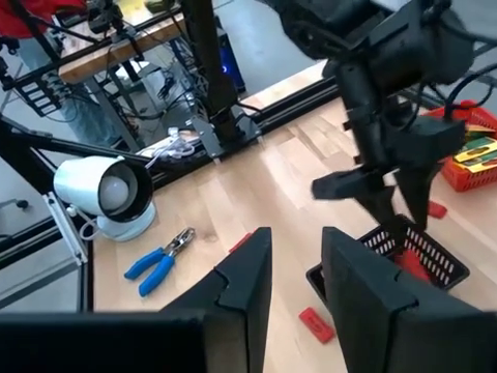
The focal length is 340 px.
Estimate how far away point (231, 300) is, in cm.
6.1
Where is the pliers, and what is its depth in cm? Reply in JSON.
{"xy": [163, 255], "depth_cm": 57.9}
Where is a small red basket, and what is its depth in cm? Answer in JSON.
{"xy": [464, 180], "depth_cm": 48.7}
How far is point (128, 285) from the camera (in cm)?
56.7
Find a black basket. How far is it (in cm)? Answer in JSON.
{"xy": [448, 270], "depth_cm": 39.9}
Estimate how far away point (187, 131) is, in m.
0.820
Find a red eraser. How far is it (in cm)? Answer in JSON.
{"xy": [319, 327], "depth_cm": 42.3}
